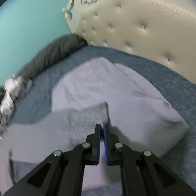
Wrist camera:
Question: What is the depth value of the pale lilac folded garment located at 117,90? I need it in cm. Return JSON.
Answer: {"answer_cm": 18.2}

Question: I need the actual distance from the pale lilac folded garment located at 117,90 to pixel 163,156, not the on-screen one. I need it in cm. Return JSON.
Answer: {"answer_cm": 15.0}

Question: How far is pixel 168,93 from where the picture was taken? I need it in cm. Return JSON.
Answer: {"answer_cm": 17.2}

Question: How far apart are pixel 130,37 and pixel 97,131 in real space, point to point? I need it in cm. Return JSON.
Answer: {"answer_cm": 35.3}

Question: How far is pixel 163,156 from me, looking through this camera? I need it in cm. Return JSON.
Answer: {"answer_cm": 9.6}

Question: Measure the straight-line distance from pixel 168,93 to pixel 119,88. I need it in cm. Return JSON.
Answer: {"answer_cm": 12.1}

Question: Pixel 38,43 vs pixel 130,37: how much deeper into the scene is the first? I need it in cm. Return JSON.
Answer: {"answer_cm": 53.0}

